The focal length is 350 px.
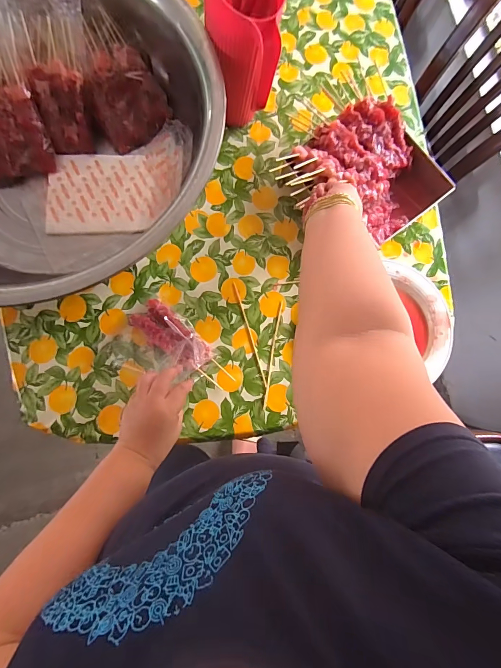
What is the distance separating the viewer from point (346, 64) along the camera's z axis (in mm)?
733

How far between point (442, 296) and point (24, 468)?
1.472 m

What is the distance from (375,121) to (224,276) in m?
0.392

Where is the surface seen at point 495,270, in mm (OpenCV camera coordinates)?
(718, -186, 1036)

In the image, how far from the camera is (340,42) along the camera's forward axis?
74.0 cm

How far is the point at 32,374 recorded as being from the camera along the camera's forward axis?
59.9 cm

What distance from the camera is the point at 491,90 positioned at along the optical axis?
91.4 cm

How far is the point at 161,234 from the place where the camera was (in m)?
0.503

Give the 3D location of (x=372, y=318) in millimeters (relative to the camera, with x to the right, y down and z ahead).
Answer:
(116, -14, 333)

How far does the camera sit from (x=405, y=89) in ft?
2.402

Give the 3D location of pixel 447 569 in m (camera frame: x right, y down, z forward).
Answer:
(0.088, 0.105, 0.157)

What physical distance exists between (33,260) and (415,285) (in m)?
0.685

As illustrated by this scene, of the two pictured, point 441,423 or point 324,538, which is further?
point 441,423

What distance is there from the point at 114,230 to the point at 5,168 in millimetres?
213

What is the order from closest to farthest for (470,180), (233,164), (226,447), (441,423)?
(441,423), (233,164), (470,180), (226,447)

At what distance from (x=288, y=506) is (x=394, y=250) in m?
0.578

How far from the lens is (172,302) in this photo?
631mm

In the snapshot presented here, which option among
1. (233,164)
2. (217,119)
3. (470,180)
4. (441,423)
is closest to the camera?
(441,423)

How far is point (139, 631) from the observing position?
0.198 metres

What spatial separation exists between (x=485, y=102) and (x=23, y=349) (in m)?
1.226

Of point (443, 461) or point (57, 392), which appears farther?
point (57, 392)

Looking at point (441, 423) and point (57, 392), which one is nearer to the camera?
point (441, 423)

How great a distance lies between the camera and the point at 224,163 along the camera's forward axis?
2.235 feet
